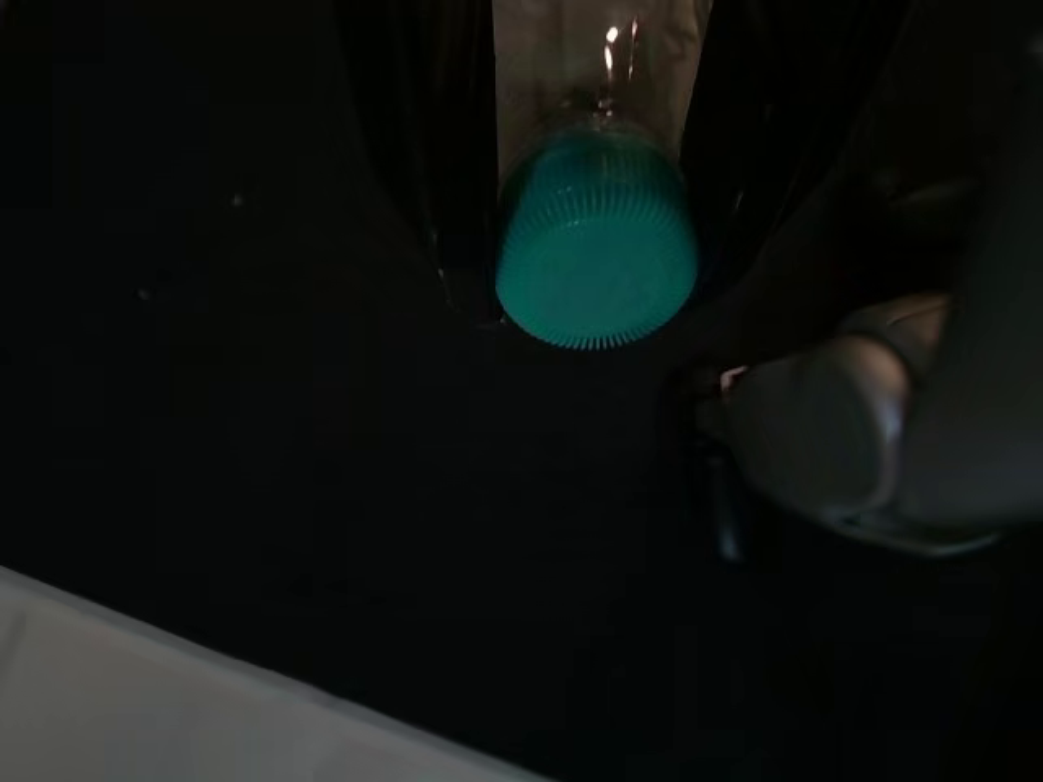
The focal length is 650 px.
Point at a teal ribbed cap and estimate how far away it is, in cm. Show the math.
Location: (598, 256)
Endpoints: (596, 132), (596, 347)
Span in the image = 347 - 132 = 215 px
Physical span ≈ 2.8 cm
Depth = focal length × physical span / span in the image = 650 × 2.8 / 215 = 8.5 cm
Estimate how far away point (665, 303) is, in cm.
8.4
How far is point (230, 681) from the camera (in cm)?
56.1
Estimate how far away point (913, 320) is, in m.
0.254
